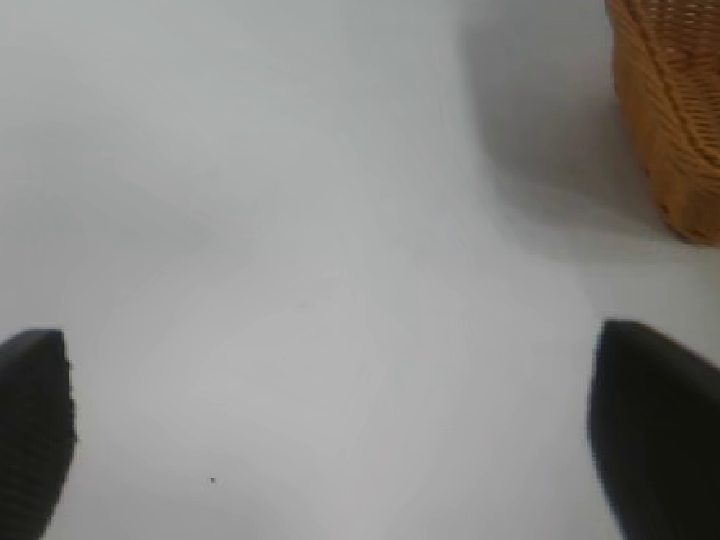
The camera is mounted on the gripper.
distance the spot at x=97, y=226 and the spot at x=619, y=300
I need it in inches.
They're about 10.9 inches apart.
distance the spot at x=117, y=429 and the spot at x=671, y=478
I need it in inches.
They're about 12.6 inches apart.
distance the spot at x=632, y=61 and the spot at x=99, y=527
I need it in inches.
They're about 13.3 inches apart.
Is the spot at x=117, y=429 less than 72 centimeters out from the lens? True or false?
true
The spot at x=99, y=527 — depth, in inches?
Maybe 14.1 inches.
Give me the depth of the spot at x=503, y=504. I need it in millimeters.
375 millimeters, roughly.
